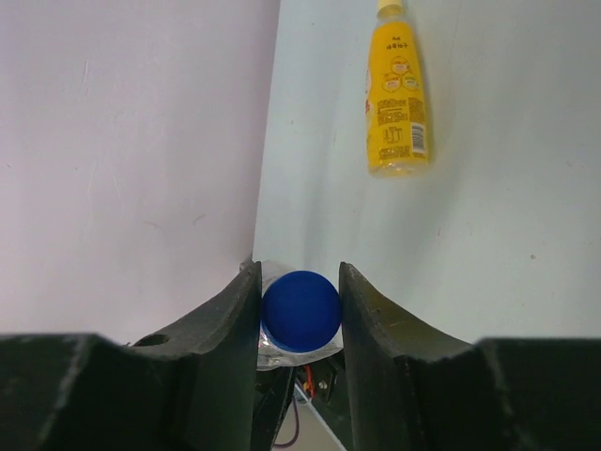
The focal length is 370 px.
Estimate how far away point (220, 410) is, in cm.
7.5
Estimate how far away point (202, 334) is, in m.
0.08
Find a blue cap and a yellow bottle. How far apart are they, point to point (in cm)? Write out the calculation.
Blue cap: at (301, 309), depth ~ 13.1 cm
Yellow bottle: at (395, 103), depth ~ 39.9 cm
Offset in the image plane ~ 19.2 cm
Depth offset = 39.9 - 13.1 = 26.8 cm
Straight-line distance = sqrt(offset in the image plane**2 + depth offset**2) = sqrt(19.2**2 + 26.8**2) = 33.0 cm
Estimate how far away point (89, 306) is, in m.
0.76
